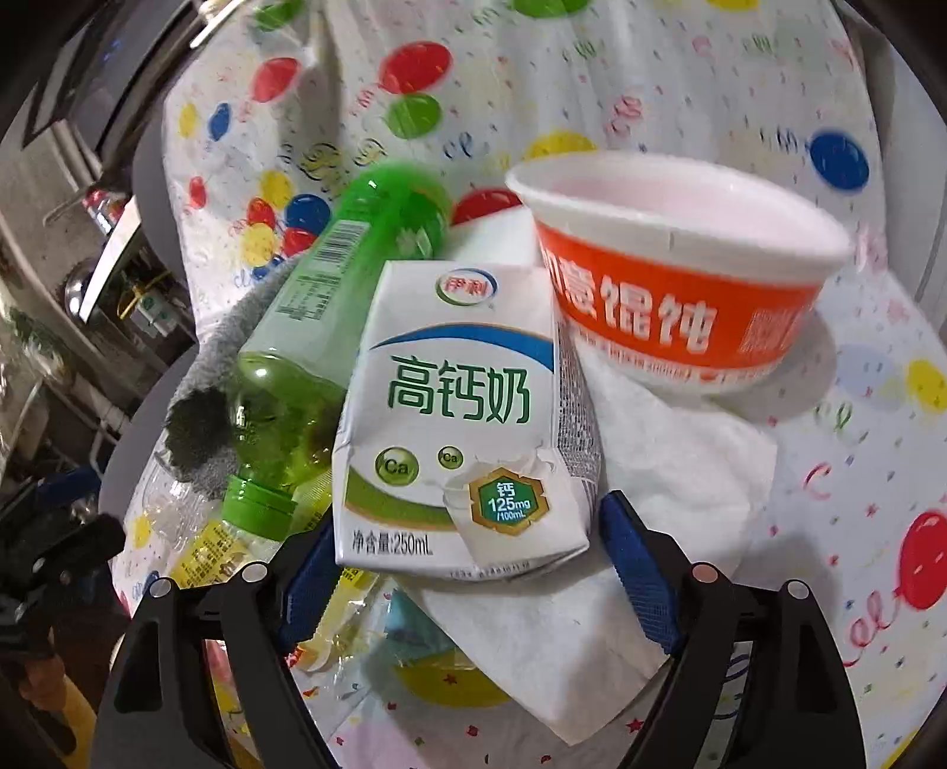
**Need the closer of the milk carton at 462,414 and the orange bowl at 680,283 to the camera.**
the orange bowl

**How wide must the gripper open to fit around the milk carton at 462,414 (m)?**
~0.077 m

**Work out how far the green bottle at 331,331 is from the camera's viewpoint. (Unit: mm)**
~130 mm

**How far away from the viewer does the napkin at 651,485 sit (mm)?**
~109 mm

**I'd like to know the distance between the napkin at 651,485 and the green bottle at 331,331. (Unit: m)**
~0.128 m

